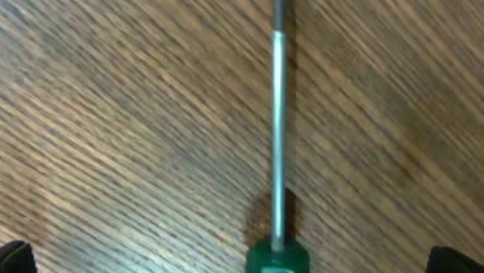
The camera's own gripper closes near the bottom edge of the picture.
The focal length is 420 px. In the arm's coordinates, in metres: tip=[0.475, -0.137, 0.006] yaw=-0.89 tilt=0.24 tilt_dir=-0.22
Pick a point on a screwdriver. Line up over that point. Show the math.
Screwdriver: at (278, 255)
Spot straight below the gripper: (217, 226)
Offset right in the picture ≈ 0.014 m
Offset up in the picture ≈ -0.005 m
Picture right, in the arm's axes = (cos(yaw), sin(yaw)) = (cos(-0.89), sin(-0.89)) = (0.629, -0.777)
Picture up, in the arm's axes = (-sin(yaw), cos(yaw)) = (0.777, 0.629)
Move = offset right * picture right + offset up * picture up = 0.014 * (0.629, -0.777) + (-0.005) * (0.777, 0.629) = (0.005, -0.014) m
Target = tip + move = (0.475, -0.137) + (0.005, -0.014) = (0.480, -0.151) m
Length of the move = sqrt(0.005^2 + (-0.014)^2) = 0.015 m
Already lined up (within 0.02 m)? 0.015 < 0.02, so yes
